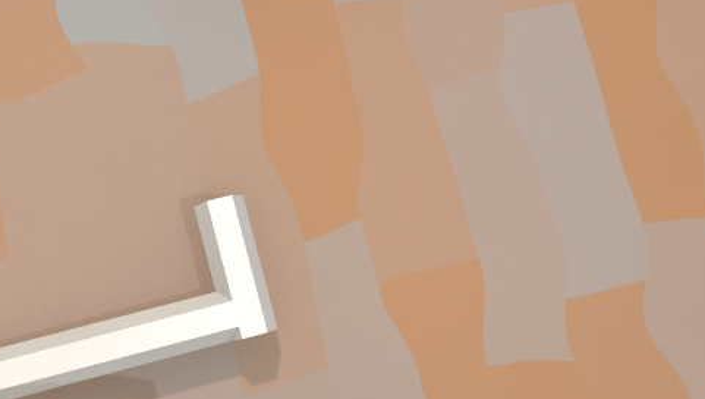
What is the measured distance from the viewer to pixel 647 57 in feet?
0.488

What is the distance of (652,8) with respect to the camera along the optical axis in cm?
15.0

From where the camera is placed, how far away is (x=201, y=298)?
0.125 m

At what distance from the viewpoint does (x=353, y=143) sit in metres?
0.137

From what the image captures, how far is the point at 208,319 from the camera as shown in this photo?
0.400 ft

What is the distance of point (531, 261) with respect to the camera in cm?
14.0

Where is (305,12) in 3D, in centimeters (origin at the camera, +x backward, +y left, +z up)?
(-13.8, 0.8, 3.0)

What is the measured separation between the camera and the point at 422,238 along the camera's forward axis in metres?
0.137

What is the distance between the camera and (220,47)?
0.441ft
